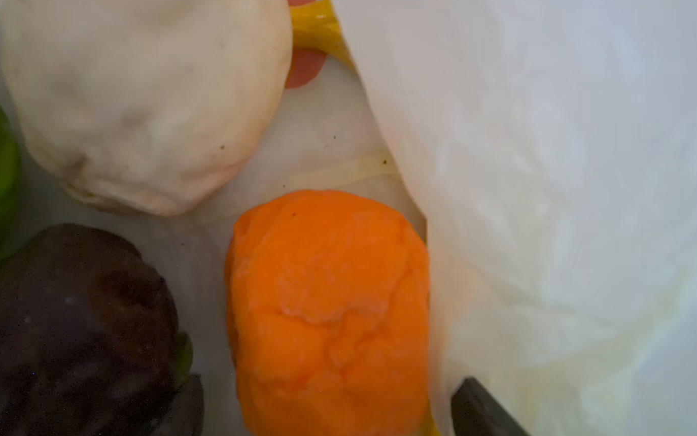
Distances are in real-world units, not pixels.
Q1. Let me check the distance from the spot at <350, 345> to the spot at <67, 3>. Use a full sentence.
A1. The straight-line distance between the spot at <350, 345> and the spot at <67, 3> is 0.097 m.

Q2. Say the depth of the spot at <196, 192>. Use a full sentence.
A2. From where the picture was taken, the spot at <196, 192> is about 0.091 m away.

Q3. What's the extra depth of the spot at <350, 345> beyond the spot at <67, 3>? Use a full sentence.
A3. The distance from the camera to the spot at <350, 345> exceeds that to the spot at <67, 3> by 0.029 m.

Q4. Estimate the camera's range to the spot at <306, 368>. Use a full sentence.
A4. In this image, the depth of the spot at <306, 368> is roughly 0.090 m.

Q5. Where along the depth axis is the spot at <109, 51>, counting from the camera? Use a full sentence.
A5. The camera sees the spot at <109, 51> at a depth of 0.066 m.

Q6. Which one is less deep in the scene, the spot at <34, 122> or the spot at <162, 252>? Use a full sentence.
A6. Measured from the camera, the closer of the spot at <34, 122> and the spot at <162, 252> is the spot at <34, 122>.

Q7. Estimate, in the real 3D scene, the distance from the spot at <34, 122> to the spot at <196, 192>. Use a full sentence.
A7. A string stretched from the spot at <34, 122> to the spot at <196, 192> would measure 0.038 m.

Q8. what's the real distance the spot at <109, 51> to the spot at <162, 252>
Use a full sentence.
A8. The distance of the spot at <109, 51> from the spot at <162, 252> is about 0.071 m.

